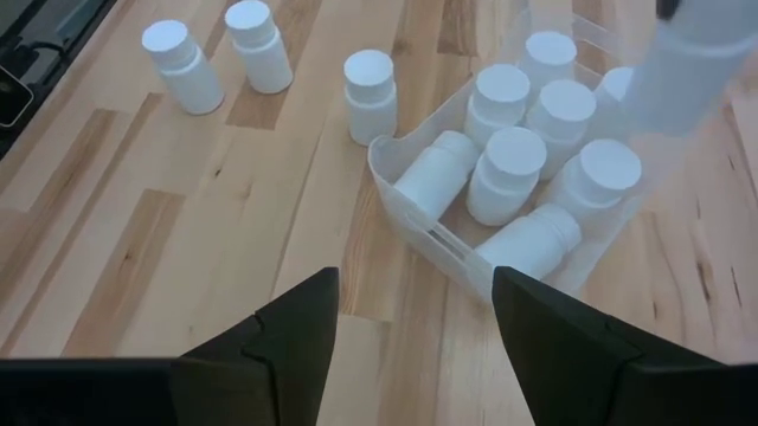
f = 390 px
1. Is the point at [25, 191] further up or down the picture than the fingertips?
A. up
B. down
A
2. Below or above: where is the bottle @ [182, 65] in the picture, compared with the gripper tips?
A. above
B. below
A
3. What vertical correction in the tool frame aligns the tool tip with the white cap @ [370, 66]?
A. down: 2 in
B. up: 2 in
B
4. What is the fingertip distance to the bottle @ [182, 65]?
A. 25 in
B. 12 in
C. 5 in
B
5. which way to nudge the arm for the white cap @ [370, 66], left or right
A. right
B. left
B
